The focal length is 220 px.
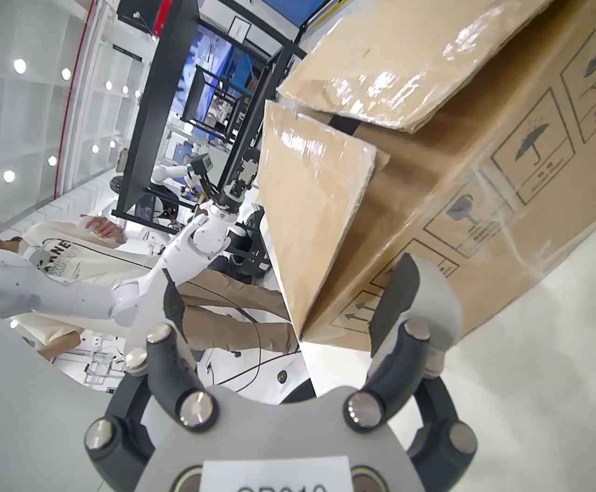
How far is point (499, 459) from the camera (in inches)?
6.08

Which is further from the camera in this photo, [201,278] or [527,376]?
[201,278]

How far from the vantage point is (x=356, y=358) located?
0.31 metres

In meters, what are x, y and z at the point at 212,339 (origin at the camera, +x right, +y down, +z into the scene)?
(-0.343, 0.403, 0.972)

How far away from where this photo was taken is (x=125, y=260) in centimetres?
84.3

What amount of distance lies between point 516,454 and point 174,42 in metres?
1.06

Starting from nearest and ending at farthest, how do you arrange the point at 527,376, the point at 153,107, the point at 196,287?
the point at 527,376 < the point at 153,107 < the point at 196,287

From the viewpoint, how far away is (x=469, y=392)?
0.19 metres

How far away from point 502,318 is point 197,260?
603 mm

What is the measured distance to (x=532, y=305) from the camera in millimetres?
167

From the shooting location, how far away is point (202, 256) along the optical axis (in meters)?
0.60

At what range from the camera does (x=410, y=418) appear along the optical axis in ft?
0.74

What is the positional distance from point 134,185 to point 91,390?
65.8 cm

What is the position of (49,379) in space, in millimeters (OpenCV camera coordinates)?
(-426, 232, 365)

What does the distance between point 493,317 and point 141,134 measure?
3.011ft

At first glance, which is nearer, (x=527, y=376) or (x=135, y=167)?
(x=527, y=376)

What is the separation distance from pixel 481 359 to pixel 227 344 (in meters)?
1.01

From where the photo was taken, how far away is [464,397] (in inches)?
7.50

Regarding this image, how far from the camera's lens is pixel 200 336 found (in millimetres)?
939

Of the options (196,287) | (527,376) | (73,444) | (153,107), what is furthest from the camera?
(196,287)

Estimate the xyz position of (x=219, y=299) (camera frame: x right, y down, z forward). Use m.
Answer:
(-0.310, 0.231, 0.970)

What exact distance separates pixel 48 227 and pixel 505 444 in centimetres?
126.3

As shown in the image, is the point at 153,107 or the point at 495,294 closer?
the point at 495,294
